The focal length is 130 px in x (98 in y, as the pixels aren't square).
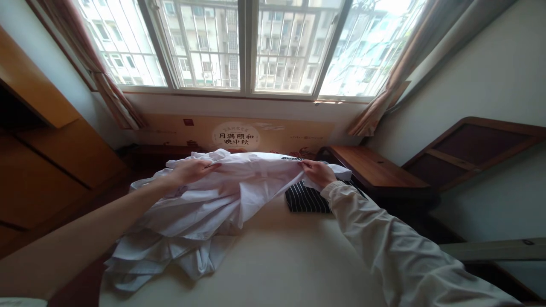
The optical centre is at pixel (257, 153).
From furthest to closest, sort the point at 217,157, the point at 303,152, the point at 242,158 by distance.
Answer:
1. the point at 303,152
2. the point at 217,157
3. the point at 242,158

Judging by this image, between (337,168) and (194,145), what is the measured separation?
5.058 ft

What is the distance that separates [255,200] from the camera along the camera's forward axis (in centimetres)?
38.2

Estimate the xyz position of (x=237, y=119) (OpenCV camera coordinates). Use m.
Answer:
(-0.207, -0.481, 1.420)

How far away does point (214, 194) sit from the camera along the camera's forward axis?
15.75 inches

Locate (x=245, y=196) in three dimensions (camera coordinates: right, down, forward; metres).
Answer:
(-0.034, 0.158, 0.380)

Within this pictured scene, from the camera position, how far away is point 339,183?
37.1 centimetres

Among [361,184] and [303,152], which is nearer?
[361,184]

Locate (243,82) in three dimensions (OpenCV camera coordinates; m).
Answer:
(-0.123, -0.834, 1.195)

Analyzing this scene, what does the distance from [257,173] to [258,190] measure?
0.09 metres

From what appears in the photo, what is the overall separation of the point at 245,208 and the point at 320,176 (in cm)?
24.6

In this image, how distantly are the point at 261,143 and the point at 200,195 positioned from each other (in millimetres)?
1314

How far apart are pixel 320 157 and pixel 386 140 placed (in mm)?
632

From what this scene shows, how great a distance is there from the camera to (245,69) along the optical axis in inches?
44.98

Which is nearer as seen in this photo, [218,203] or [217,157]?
[218,203]

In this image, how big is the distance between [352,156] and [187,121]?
1.70 m

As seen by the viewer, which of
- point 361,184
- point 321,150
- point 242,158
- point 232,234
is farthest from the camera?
point 321,150

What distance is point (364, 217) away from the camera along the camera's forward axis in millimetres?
298

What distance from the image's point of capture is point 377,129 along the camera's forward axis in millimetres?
1380

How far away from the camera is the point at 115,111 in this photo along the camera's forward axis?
123.7 cm

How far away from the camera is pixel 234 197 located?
40.0 centimetres

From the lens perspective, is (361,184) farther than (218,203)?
Yes

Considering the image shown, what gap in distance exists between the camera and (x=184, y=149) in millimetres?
1667
